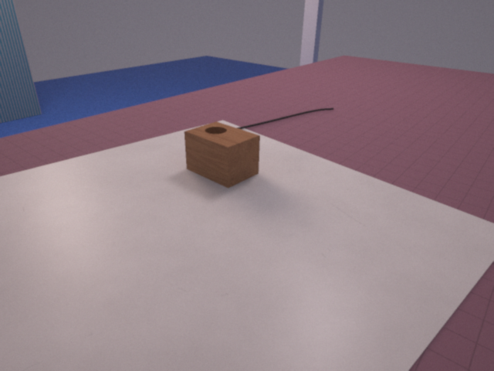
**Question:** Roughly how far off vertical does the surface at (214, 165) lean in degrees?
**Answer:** 0

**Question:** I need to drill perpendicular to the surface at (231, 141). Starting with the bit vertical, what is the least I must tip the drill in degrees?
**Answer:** 1

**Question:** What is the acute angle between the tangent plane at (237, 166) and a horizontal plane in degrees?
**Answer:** 90

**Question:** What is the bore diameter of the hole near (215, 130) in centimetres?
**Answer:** 2.3

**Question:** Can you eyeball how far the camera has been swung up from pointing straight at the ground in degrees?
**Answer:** 62

